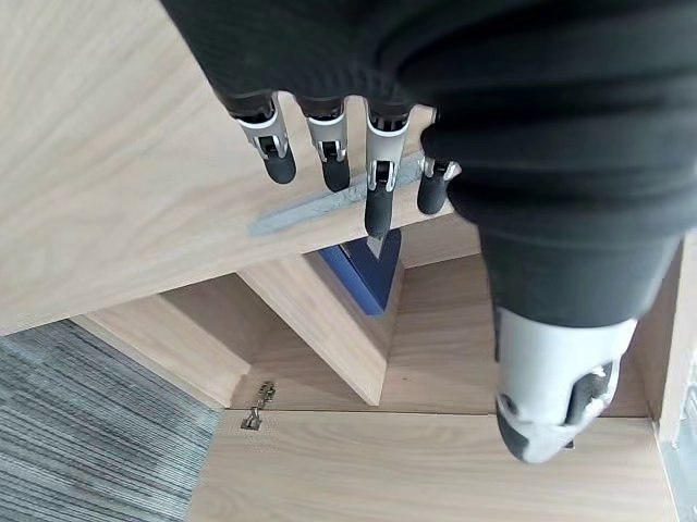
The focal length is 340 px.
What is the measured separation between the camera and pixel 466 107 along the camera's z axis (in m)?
0.054

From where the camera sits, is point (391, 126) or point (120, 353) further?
point (120, 353)

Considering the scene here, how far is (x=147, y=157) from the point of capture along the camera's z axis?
0.257 m

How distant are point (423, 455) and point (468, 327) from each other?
22.4 cm

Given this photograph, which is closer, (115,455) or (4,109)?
(4,109)

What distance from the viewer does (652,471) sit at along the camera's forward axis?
0.381m

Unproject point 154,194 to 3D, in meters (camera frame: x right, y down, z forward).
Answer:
(-0.165, -0.070, 0.280)

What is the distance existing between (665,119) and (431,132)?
3.3cm

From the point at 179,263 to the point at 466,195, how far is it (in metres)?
0.327

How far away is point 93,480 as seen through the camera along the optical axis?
0.587 metres

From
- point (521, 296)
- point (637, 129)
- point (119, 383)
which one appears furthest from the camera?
point (119, 383)

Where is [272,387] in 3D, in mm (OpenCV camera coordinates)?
(-178, 230, 726)

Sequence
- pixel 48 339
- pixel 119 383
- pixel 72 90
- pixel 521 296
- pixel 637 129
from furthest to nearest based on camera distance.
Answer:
pixel 119 383, pixel 48 339, pixel 72 90, pixel 521 296, pixel 637 129

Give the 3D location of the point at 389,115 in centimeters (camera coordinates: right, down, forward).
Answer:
(1.2, -5.8, 12.1)

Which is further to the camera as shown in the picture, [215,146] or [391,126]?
[215,146]

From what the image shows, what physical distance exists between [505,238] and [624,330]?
0.098 feet

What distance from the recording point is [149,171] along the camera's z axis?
265 mm

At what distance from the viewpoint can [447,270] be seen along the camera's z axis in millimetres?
722

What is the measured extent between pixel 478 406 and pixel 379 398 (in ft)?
0.542

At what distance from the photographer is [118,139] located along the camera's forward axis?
254mm

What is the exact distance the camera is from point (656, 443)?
1.294ft

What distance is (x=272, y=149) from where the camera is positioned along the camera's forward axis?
148 mm

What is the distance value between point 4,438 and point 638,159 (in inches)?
30.42
